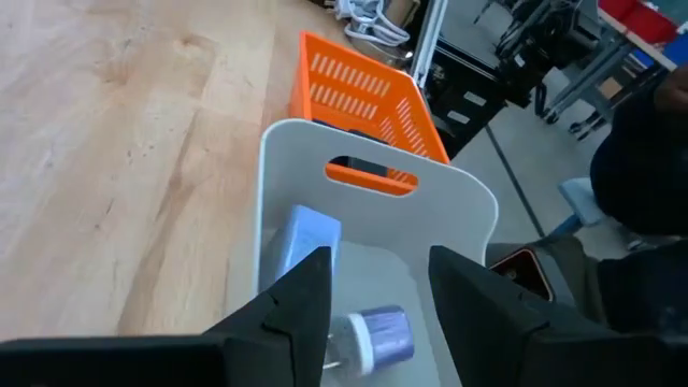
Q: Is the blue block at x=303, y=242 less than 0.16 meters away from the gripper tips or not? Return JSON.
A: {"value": true}
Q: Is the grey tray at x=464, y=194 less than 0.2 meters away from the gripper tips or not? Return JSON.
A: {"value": true}
